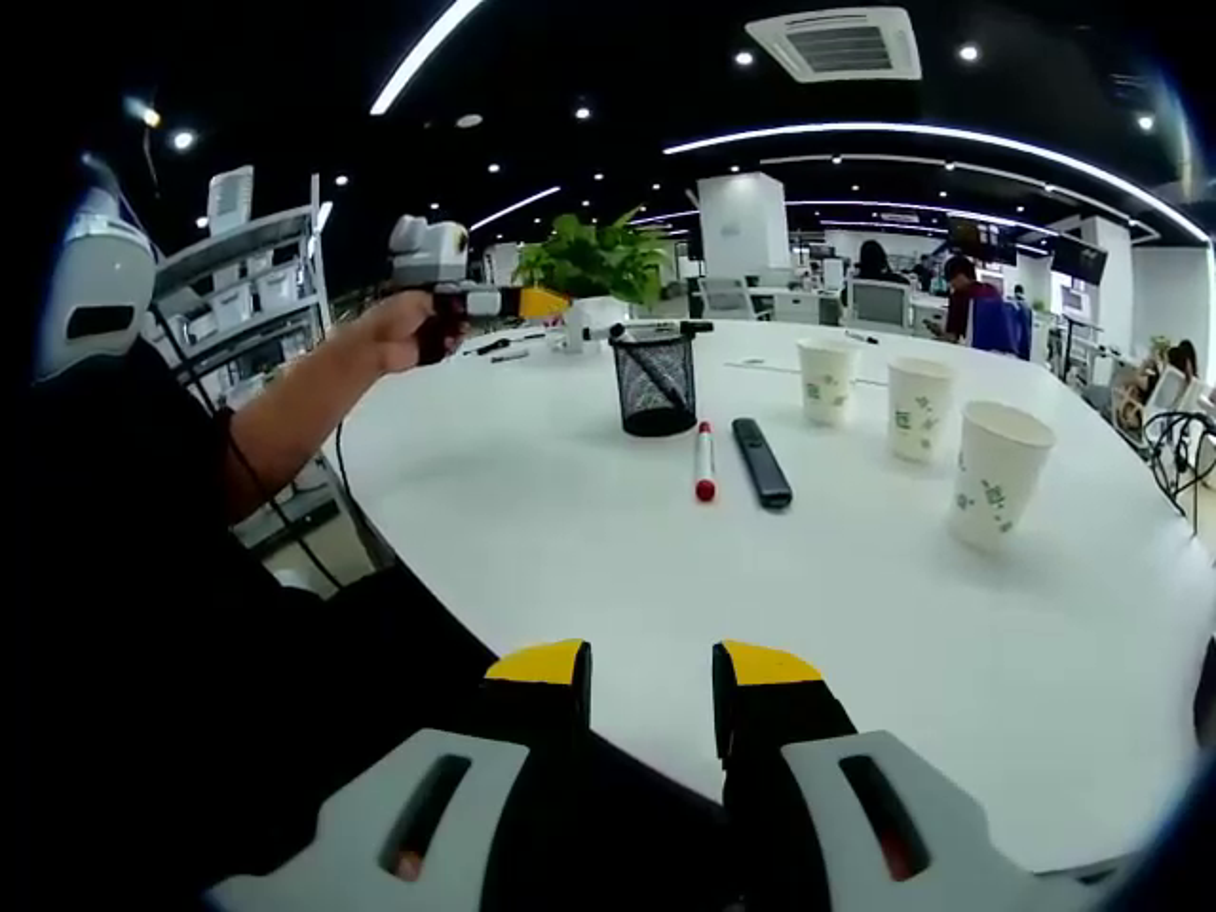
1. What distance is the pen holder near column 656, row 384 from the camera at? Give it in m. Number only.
0.382
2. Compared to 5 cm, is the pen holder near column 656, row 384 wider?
Yes
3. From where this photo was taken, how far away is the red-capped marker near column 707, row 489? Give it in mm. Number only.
282
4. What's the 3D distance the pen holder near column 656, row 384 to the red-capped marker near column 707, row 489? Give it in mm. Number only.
141
